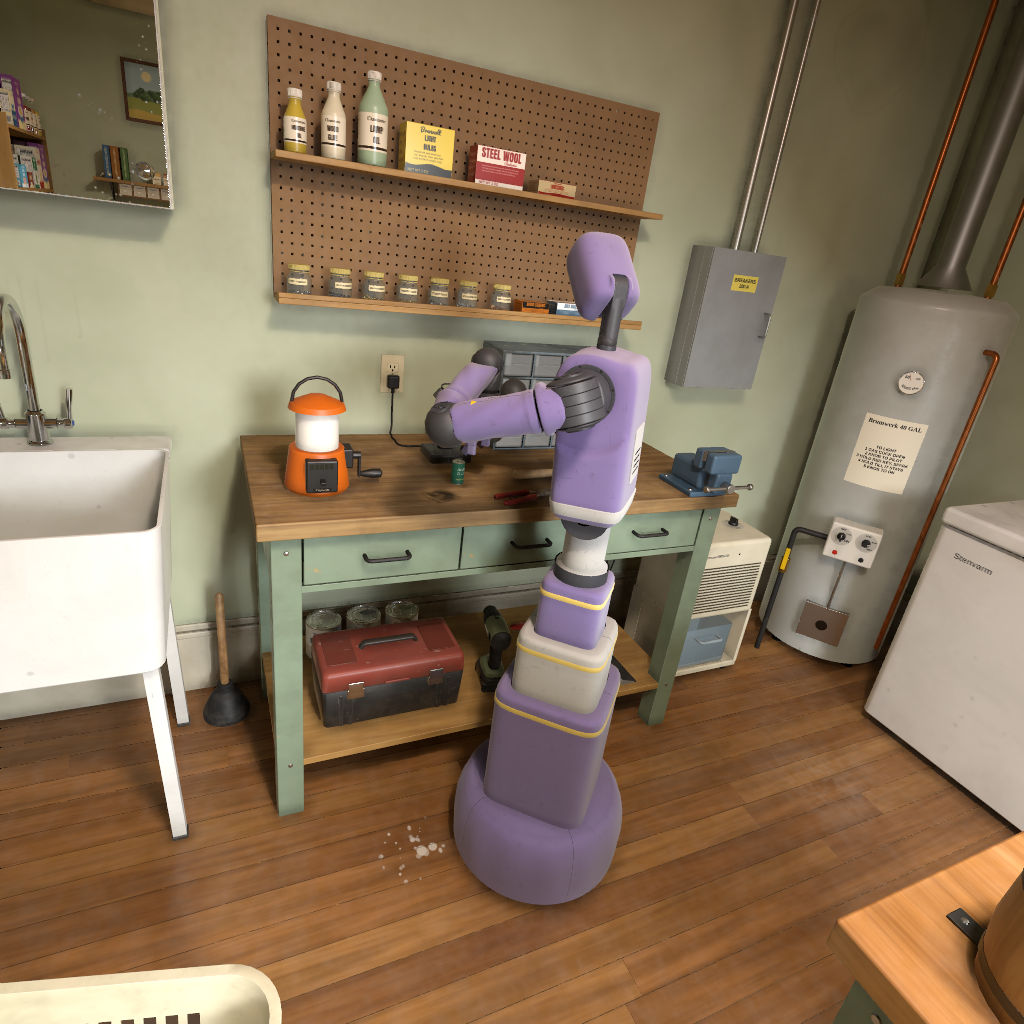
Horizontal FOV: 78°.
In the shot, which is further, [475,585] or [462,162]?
[475,585]

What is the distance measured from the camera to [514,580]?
7.965 feet

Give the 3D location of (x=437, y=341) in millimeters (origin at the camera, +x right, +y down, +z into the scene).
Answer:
(-226, -517, 1926)

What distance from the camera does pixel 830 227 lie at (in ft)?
7.725

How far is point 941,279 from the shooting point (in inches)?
86.27

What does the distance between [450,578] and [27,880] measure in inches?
53.73

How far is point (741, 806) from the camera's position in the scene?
188.3 centimetres

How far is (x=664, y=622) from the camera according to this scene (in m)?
2.036

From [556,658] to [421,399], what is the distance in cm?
97.8

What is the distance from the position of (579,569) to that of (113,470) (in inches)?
46.35

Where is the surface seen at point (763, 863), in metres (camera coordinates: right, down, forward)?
(0.678, 0.947, 1.711)

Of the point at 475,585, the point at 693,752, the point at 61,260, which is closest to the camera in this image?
the point at 61,260

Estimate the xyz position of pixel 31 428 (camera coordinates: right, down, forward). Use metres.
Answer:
(-1.144, -0.199, 1.512)

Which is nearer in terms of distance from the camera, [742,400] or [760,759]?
[760,759]

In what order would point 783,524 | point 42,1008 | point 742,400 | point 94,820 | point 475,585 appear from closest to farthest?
point 42,1008 → point 94,820 → point 475,585 → point 742,400 → point 783,524

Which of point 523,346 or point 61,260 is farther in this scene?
point 523,346

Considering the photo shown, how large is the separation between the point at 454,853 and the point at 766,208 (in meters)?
2.227

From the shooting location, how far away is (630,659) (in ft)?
7.182

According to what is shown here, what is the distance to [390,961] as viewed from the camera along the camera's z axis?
1369 millimetres

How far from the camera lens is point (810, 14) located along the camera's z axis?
198.4cm

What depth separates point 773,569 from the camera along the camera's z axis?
278.6 cm

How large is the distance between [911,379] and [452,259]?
1.586 meters

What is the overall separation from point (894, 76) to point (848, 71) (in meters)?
0.221
